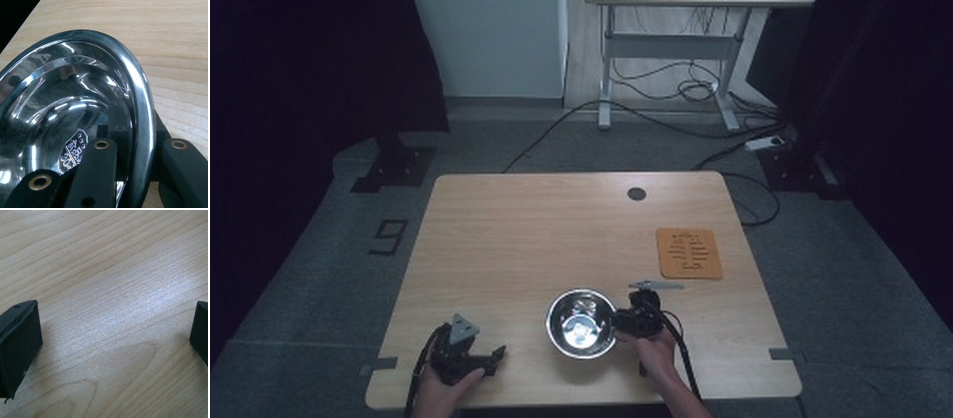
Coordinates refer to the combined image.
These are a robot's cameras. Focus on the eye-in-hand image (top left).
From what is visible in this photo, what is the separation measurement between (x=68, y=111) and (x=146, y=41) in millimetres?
103

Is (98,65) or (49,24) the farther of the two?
(49,24)

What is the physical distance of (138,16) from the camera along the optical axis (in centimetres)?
21.7

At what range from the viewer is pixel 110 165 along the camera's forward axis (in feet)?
0.200

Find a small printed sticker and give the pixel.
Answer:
[75,151]

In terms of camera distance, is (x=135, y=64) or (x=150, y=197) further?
(x=150, y=197)

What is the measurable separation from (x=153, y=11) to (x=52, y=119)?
15.9 cm

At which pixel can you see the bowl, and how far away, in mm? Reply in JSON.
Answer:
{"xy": [59, 120], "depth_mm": 182}

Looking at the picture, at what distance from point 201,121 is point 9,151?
0.168 meters

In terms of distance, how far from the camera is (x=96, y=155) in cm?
6.6

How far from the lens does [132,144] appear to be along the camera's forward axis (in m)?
0.078

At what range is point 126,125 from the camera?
0.264 feet

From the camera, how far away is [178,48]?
0.535 ft

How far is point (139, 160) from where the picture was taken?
0.073 metres

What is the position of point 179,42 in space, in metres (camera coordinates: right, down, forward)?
(0.068, -0.054, 0.164)

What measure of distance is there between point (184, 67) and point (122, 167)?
109 mm

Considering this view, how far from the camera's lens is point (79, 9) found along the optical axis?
0.320 metres

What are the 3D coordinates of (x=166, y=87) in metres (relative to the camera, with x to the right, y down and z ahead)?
(0.051, -0.014, 0.152)

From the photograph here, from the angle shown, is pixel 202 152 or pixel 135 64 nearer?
pixel 135 64
